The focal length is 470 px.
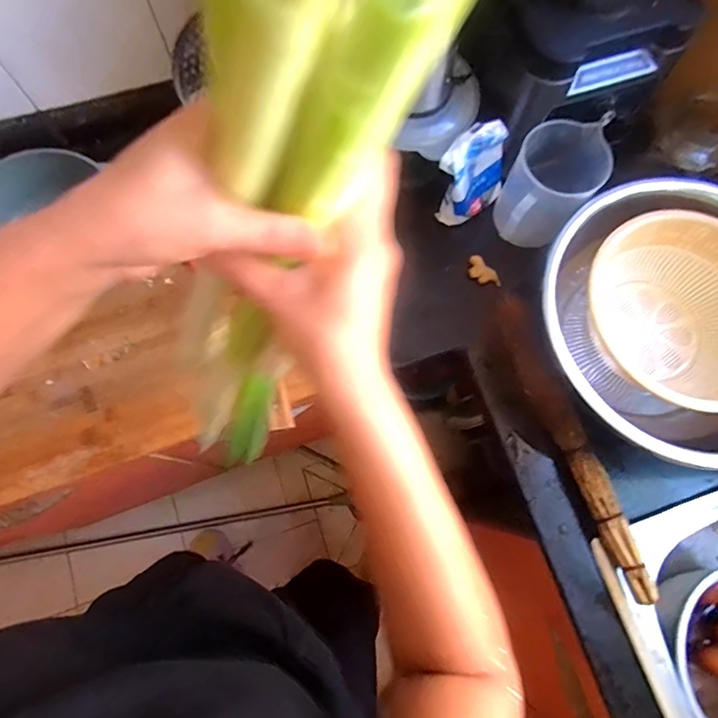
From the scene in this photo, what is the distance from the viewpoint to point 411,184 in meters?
0.714

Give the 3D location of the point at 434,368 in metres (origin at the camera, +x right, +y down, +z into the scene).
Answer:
(0.206, 0.024, 1.280)

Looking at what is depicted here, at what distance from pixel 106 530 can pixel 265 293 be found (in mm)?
1332

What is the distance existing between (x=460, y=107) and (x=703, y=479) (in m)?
0.596

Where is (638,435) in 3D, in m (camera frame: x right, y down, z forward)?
(0.313, 0.086, 0.530)

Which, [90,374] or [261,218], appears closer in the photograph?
[261,218]

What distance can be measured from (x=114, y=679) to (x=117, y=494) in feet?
4.106

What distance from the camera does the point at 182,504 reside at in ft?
4.364

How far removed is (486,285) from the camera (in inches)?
26.70

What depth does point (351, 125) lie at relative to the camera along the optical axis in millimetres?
192

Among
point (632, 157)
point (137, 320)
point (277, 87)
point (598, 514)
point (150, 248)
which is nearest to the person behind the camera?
point (277, 87)

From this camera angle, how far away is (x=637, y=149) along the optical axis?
2.273ft

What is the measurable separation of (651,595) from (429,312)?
42.8 cm

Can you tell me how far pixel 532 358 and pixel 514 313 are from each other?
70 millimetres

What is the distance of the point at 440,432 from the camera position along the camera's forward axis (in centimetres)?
130.2

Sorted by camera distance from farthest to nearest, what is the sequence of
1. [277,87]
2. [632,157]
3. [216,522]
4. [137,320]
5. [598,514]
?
[216,522], [632,157], [137,320], [598,514], [277,87]

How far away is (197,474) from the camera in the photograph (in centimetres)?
134.0

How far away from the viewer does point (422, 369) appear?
1293 millimetres

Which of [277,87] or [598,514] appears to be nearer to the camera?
[277,87]

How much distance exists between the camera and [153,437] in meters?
0.598

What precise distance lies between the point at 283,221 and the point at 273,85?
0.057m

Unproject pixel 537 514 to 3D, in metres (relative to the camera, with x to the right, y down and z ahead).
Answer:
(0.226, 0.196, 0.598)
